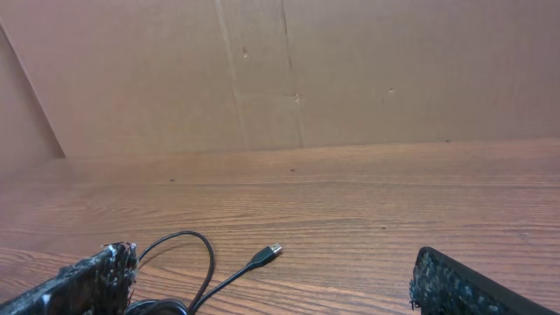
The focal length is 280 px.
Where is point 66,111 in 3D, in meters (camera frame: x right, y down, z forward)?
(-0.635, -0.134, 0.848)

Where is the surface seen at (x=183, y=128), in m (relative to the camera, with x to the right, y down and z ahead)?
(-0.247, -0.073, 0.744)

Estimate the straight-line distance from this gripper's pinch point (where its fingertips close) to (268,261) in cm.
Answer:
27.7

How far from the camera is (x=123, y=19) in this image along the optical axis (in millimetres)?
662

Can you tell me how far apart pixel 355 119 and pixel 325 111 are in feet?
0.219

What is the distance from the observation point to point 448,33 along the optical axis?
489 mm

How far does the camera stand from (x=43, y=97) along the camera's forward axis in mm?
853

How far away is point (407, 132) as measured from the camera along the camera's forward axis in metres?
0.580

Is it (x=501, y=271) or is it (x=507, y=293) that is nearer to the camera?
(x=507, y=293)

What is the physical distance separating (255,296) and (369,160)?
341 millimetres

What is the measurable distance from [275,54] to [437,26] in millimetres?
301

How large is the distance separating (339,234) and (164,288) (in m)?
0.231

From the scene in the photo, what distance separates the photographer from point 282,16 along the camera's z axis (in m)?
0.558

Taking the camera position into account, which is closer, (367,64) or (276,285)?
(276,285)

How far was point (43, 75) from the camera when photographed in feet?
2.676

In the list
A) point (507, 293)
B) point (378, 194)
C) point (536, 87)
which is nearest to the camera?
point (507, 293)

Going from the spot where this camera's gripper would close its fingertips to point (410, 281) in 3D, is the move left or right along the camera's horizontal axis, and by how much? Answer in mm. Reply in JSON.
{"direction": "right", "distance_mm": 139}

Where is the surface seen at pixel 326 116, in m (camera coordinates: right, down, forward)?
(0.107, -0.085, 0.617)

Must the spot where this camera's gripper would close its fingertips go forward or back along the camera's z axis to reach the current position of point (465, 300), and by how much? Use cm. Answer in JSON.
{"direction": "back", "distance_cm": 2.3}

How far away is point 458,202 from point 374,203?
111 millimetres

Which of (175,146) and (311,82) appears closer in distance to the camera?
(311,82)

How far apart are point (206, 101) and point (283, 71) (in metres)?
0.209

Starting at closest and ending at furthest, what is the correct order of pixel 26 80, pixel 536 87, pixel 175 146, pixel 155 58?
pixel 536 87
pixel 155 58
pixel 175 146
pixel 26 80

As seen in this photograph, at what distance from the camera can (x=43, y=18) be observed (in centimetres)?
73.0

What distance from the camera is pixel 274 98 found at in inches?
25.02

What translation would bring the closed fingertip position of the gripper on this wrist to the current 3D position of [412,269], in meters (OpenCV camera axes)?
(0.147, 0.089, 0.212)

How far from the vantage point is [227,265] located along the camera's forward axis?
14.25 inches
